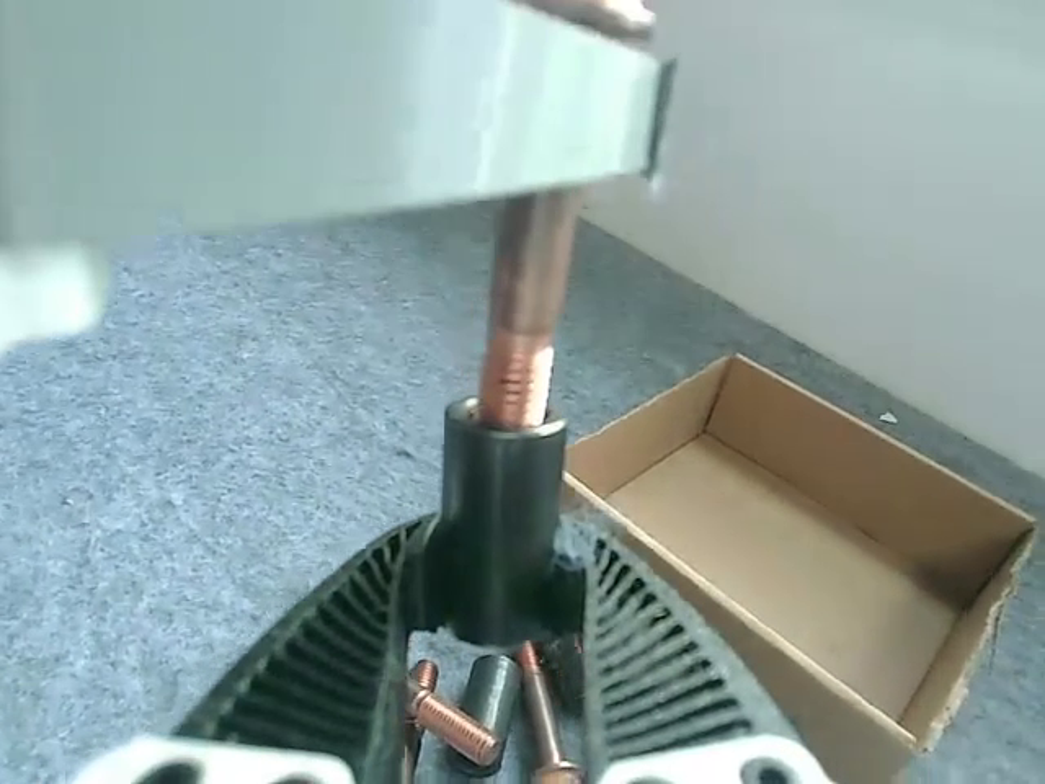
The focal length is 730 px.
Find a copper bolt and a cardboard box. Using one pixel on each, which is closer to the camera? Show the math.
Copper bolt: pixel (462, 734), depth ≈ 22.6 cm
Cardboard box: pixel (851, 564), depth ≈ 34.7 cm
Depths: 22.6 < 34.7
Answer: copper bolt
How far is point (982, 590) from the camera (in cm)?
32.8
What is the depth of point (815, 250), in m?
0.498
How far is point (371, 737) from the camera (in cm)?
7.7
